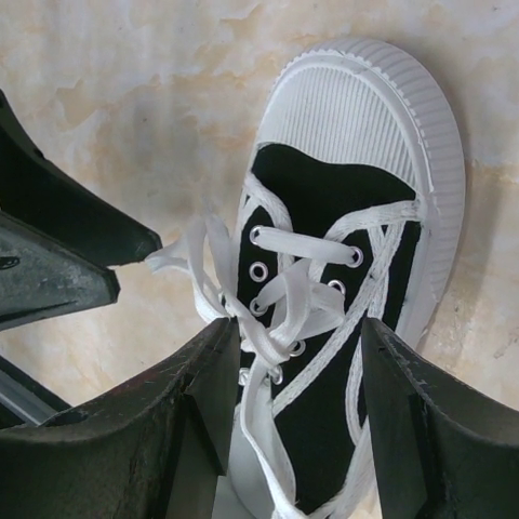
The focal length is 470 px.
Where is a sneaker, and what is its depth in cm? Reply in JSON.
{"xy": [336, 254], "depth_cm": 18.4}
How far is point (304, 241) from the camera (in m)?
0.188
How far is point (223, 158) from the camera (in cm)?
26.4
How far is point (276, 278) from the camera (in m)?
0.194
